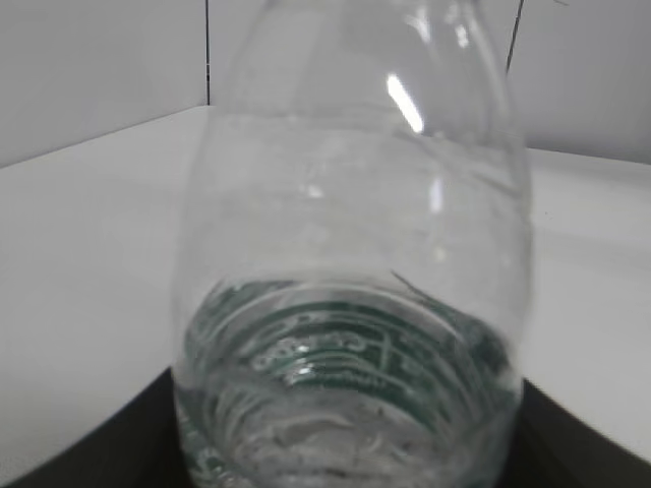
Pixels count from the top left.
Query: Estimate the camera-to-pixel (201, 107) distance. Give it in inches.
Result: about 27.9 in
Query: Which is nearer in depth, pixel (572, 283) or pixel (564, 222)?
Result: pixel (572, 283)
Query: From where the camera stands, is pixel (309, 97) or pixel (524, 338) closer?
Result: pixel (524, 338)
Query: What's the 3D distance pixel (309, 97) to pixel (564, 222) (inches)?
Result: about 10.7 in
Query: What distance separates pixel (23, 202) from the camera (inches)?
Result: about 14.8 in
